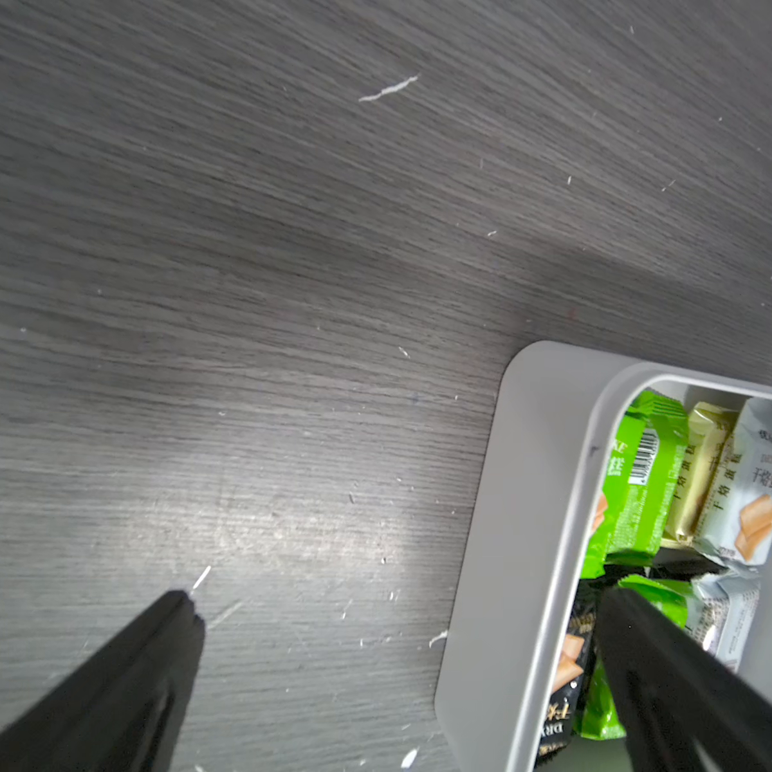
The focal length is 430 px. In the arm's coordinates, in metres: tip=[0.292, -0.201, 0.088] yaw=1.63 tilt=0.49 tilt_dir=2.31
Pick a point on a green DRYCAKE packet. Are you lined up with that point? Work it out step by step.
Green DRYCAKE packet: pixel (634, 427)
Where the gripper would land: (308, 487)
Error right in the picture ≈ 0.126 m
Error up in the picture ≈ 0.018 m
Picture right, in the arm's axes = (cos(yaw), sin(yaw)) = (cos(1.63), sin(1.63)) = (-0.059, 0.998)
Picture up, in the arm's axes = (-sin(yaw), cos(yaw)) = (-0.998, -0.059)
Move = error right · picture right + error up · picture up = 0.126 · (-0.059, 0.998) + 0.018 · (-0.998, -0.059) = (-0.025, 0.125) m
New position = tip + move = (0.292, -0.201) + (-0.025, 0.125) = (0.267, -0.076) m
Distance to move = √((-0.025)² + 0.125²) = 0.127 m
Lined up (within 0.02 m)? 0.127 ≥ 0.02, so no
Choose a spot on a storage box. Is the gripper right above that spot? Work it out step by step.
Storage box: pixel (570, 390)
Where the gripper would land: (308, 487)
Error right in the picture ≈ 0.085 m
Error up in the picture ≈ 0.036 m
Picture right, in the arm's axes = (cos(yaw), sin(yaw)) = (cos(1.63), sin(1.63)) = (-0.059, 0.998)
Picture up, in the arm's axes = (-sin(yaw), cos(yaw)) = (-0.998, -0.059)
Move = error right · picture right + error up · picture up = 0.085 · (-0.059, 0.998) + 0.036 · (-0.998, -0.059) = (-0.041, 0.083) m
New position = tip + move = (0.292, -0.201) + (-0.041, 0.083) = (0.251, -0.118) m
Distance to move = √((-0.041)² + 0.083²) = 0.093 m
Lined up (within 0.02 m)? 0.093 ≥ 0.02, so no
